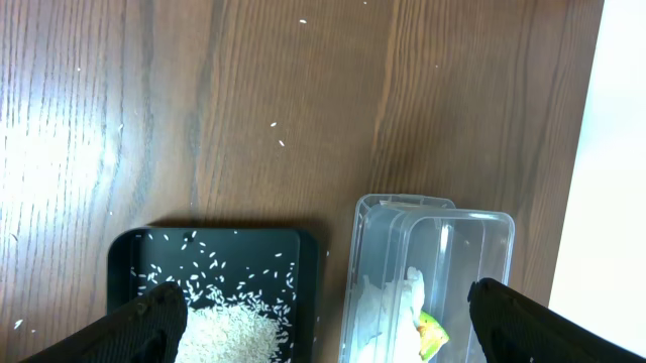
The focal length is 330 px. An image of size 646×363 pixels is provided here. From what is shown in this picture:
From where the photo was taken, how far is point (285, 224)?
364 millimetres

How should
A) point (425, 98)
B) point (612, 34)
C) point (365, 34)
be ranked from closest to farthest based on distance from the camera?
1. point (365, 34)
2. point (425, 98)
3. point (612, 34)

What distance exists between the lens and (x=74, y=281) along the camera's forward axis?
0.302 m

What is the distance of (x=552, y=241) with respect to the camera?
51.2cm

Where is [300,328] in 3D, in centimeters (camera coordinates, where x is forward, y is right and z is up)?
(38.1, -2.9, -17.0)

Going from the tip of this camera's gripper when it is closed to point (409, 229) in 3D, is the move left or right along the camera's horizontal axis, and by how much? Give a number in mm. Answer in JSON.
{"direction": "right", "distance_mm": 75}

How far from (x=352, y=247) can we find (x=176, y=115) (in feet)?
0.787

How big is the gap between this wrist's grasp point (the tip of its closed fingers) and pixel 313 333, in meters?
0.326

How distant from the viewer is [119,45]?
0.296m

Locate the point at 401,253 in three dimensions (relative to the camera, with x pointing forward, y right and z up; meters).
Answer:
(0.296, 0.068, -0.064)

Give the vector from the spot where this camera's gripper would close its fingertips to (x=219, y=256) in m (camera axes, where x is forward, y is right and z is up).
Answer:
(0.245, -0.109, -0.043)

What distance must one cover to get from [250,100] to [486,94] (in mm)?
312

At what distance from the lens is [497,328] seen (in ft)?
0.249

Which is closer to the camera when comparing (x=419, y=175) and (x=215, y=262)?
(x=215, y=262)

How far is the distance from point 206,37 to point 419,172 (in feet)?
0.938

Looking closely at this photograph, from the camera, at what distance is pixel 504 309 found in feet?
0.244

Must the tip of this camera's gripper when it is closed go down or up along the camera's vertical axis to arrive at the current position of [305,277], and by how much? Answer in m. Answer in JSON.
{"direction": "down", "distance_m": 0.075}

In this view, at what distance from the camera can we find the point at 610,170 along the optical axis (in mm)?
465

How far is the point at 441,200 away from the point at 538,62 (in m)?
0.252

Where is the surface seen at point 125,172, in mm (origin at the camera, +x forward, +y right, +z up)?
(307, -189, 9)

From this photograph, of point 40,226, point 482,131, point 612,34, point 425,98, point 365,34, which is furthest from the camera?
point 612,34

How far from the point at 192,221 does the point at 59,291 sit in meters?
0.130

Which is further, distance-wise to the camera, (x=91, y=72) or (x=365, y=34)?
(x=365, y=34)

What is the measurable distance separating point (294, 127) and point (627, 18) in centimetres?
52.2

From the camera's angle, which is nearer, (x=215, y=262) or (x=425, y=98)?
(x=215, y=262)

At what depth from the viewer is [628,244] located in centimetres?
43.3

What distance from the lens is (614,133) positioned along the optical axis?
1.531ft
